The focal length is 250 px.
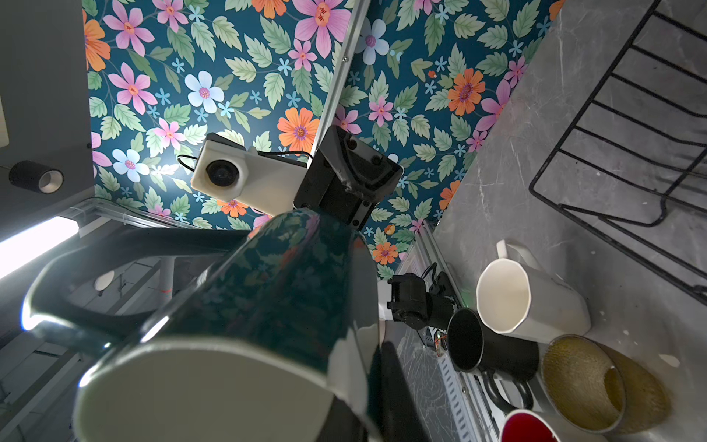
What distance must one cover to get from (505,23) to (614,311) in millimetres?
602

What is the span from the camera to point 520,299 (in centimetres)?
32.4

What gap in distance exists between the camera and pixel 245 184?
19.2cm

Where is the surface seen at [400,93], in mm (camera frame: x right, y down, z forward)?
(80, -290, 638)

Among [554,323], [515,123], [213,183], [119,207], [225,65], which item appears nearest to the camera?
[213,183]

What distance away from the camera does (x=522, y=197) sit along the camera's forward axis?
0.458 meters

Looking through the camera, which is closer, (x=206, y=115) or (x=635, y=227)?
(x=635, y=227)

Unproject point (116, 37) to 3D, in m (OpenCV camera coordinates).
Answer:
(-0.571, -0.369, 0.557)

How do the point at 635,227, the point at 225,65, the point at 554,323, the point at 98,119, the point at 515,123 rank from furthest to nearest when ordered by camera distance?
the point at 98,119
the point at 225,65
the point at 515,123
the point at 635,227
the point at 554,323

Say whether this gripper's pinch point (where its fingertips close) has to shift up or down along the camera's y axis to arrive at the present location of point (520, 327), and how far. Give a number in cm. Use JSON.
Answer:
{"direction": "down", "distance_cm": 6.4}

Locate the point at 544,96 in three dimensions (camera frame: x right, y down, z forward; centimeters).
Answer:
(33.7, -21.2, 48.0)

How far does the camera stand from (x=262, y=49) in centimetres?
57.8

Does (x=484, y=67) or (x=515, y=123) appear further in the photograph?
(x=484, y=67)

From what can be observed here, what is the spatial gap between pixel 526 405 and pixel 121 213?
1.028 metres

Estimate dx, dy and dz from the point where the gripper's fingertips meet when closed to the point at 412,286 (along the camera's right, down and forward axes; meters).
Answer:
(0.088, 0.088, 0.409)

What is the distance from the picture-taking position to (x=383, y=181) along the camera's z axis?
0.572ft

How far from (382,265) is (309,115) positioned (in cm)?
52.0

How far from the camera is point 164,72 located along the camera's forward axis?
0.590 metres

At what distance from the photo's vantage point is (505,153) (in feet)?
1.758

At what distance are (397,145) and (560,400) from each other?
584mm

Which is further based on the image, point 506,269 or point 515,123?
point 515,123

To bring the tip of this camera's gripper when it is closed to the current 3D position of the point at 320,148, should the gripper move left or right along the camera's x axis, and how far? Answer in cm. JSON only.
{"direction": "left", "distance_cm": 3.5}

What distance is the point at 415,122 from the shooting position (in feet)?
2.204

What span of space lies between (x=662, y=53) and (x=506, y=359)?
41.9cm

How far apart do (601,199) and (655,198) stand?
0.182ft

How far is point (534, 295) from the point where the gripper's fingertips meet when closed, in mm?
246

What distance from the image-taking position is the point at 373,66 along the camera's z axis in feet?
1.993
